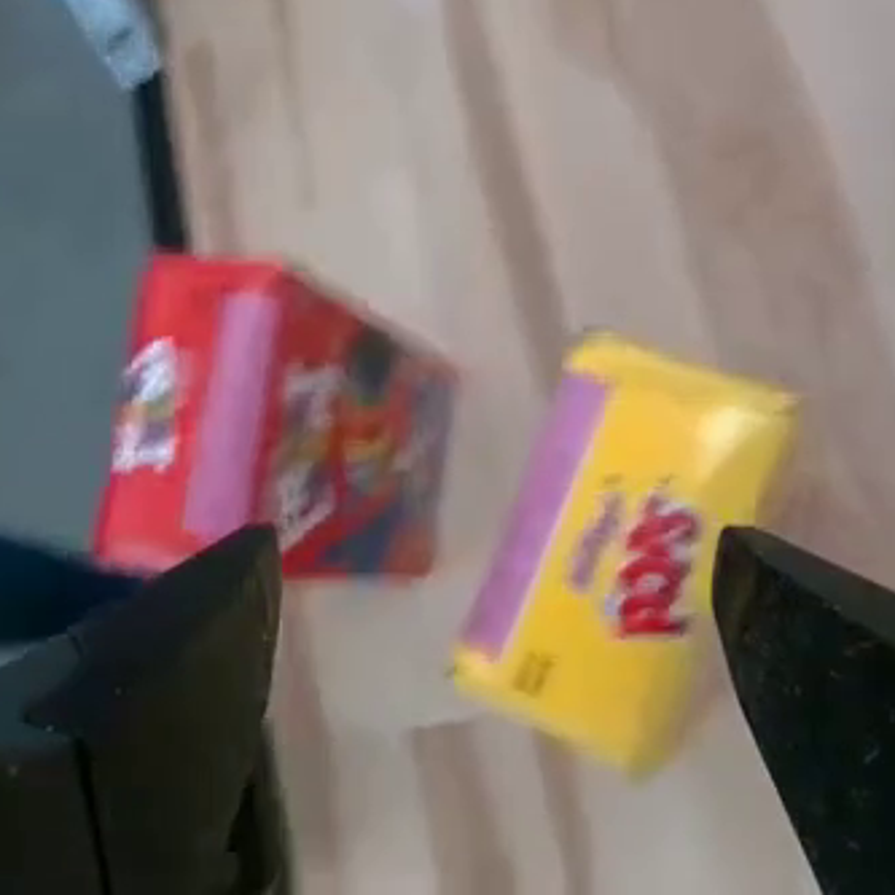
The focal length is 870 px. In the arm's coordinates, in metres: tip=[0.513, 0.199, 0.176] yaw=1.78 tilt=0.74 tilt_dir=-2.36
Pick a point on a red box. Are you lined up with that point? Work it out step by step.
Red box: at (267, 452)
Going straight down, the gripper lands at: (576, 576)
Error right in the picture ≈ -0.079 m
Error up in the picture ≈ 0.031 m
Picture right, in the arm's axes = (cos(yaw), sin(yaw)) = (cos(1.78), sin(1.78)) = (-0.208, 0.978)
Picture up, in the arm's axes = (-sin(yaw), cos(yaw)) = (-0.978, -0.208)
Move = error right × picture right + error up × picture up = -0.079 × (-0.208, 0.978) + 0.031 × (-0.978, -0.208) = (-0.014, -0.084) m
New position = tip + move = (0.513, 0.199) + (-0.014, -0.084) = (0.499, 0.115) m
Distance to move = √((-0.014)² + (-0.084)²) = 0.085 m
Lined up (within 0.02 m)? 0.085 ≥ 0.02, so no
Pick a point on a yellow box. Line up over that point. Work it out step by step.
Yellow box: at (630, 560)
Going straight down, the gripper lands at: (576, 576)
Error right in the picture ≈ 0.009 m
Error up in the picture ≈ 0.002 m
Picture right, in the arm's axes = (cos(yaw), sin(yaw)) = (cos(1.78), sin(1.78)) = (-0.208, 0.978)
Picture up, in the arm's axes = (-sin(yaw), cos(yaw)) = (-0.978, -0.208)
Move = error right × picture right + error up × picture up = 0.009 × (-0.208, 0.978) + 0.002 × (-0.978, -0.208) = (-0.004, 0.008) m
New position = tip + move = (0.513, 0.199) + (-0.004, 0.008) = (0.509, 0.207) m
Distance to move = √((-0.004)² + 0.008²) = 0.009 m
Lined up before moving (within 0.02 m)? 0.009 < 0.02, so yes
